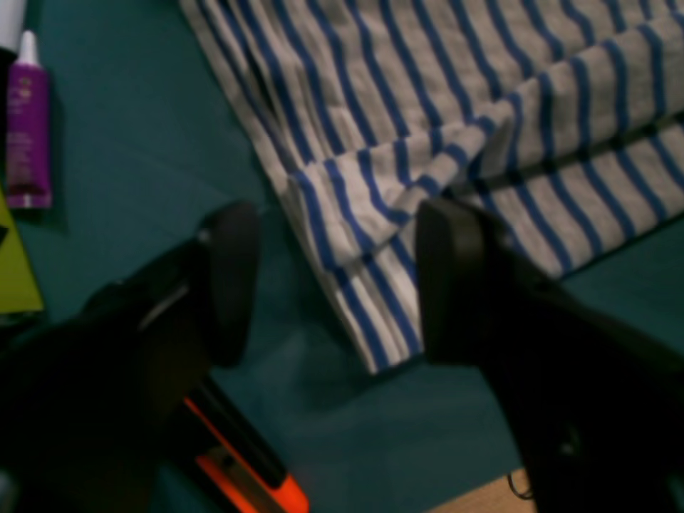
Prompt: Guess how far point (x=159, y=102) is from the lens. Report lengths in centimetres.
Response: roughly 20.0 cm

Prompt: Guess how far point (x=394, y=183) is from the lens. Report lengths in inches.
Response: roughly 7.7 in

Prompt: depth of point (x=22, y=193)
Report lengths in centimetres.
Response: roughly 19.3 cm

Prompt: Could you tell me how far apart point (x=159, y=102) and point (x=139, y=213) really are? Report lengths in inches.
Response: roughly 2.3 in

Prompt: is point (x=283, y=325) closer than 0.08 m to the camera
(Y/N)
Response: N

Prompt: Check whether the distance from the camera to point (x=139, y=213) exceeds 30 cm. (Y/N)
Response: N

